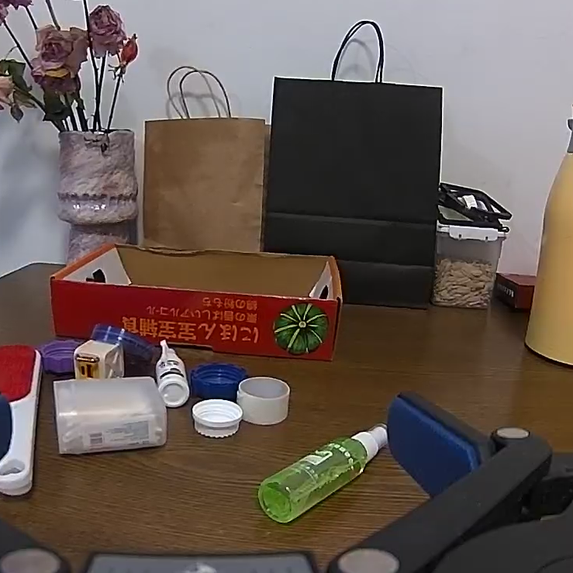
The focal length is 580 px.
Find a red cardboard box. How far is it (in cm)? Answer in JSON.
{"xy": [236, 303], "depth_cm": 60.6}
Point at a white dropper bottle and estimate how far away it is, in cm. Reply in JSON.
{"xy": [171, 373], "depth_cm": 50.2}
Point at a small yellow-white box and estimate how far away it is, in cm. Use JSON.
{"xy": [98, 359], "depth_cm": 50.8}
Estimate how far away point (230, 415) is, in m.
0.454
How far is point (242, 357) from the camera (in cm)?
61.1
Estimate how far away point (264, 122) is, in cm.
86.9
